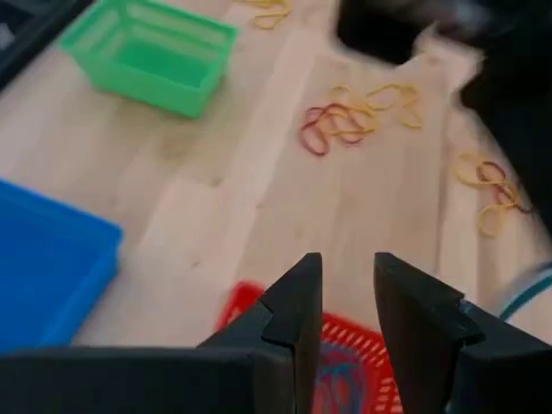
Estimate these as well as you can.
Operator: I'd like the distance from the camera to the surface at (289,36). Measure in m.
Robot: 0.52
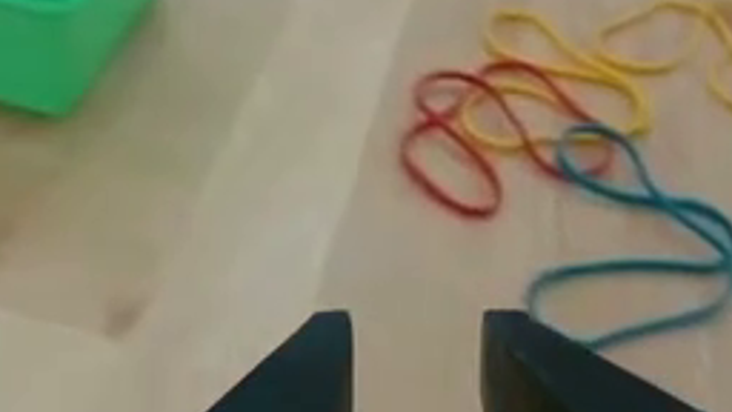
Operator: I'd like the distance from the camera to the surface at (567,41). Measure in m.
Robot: 0.38
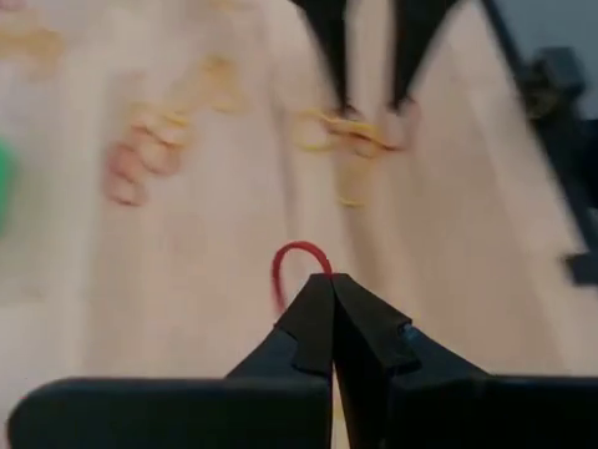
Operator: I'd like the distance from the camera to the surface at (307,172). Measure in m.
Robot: 0.38
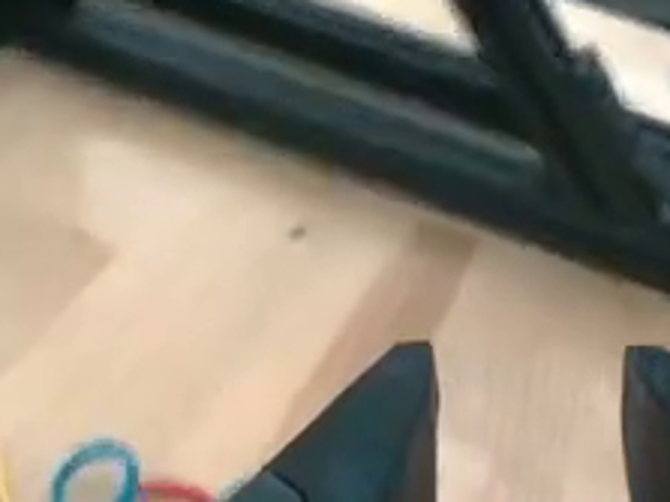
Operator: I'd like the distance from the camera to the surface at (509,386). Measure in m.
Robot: 0.27
